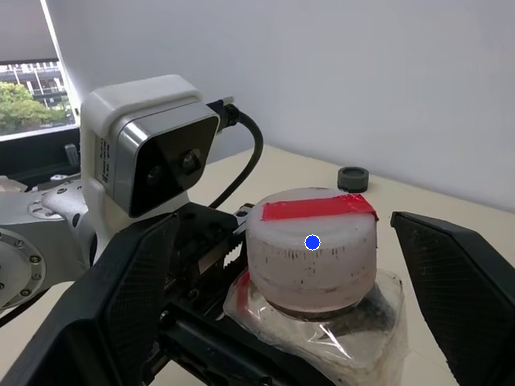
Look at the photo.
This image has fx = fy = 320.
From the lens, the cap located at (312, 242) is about 82 mm away.
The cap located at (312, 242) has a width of 37 mm.
